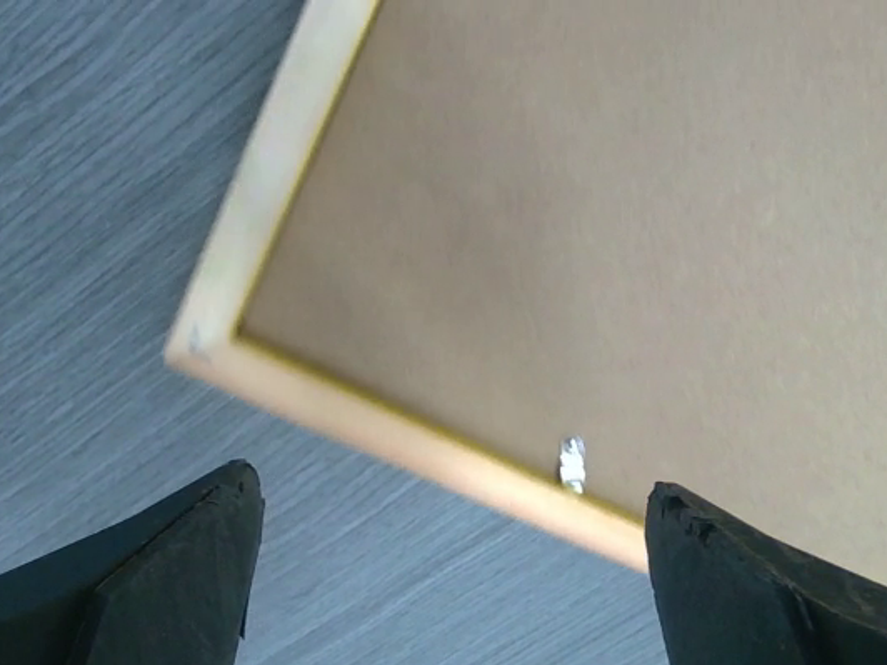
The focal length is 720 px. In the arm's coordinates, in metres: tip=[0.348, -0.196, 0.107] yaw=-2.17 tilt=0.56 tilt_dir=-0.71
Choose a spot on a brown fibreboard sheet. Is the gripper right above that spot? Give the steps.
Brown fibreboard sheet: at (757, 240)
Going straight down, the gripper lands at: (439, 367)
Error right in the image ≈ 0.103 m
Error up in the image ≈ 0.041 m
Image right, in the arm's axes = (cos(yaw), sin(yaw)) = (cos(-2.17), sin(-2.17)) = (-0.564, -0.826)
Image up, in the arm's axes = (-sin(yaw), cos(yaw)) = (0.826, -0.564)
Move = error right · image right + error up · image up = 0.103 · (-0.564, -0.826) + 0.041 · (0.826, -0.564) = (-0.024, -0.108) m
Goal = tip + move = (0.348, -0.196) + (-0.024, -0.108) = (0.324, -0.304) m
Length of the move = √((-0.024)² + (-0.108)²) = 0.111 m
Lined up (within 0.02 m)? 0.111 ≥ 0.02, so no
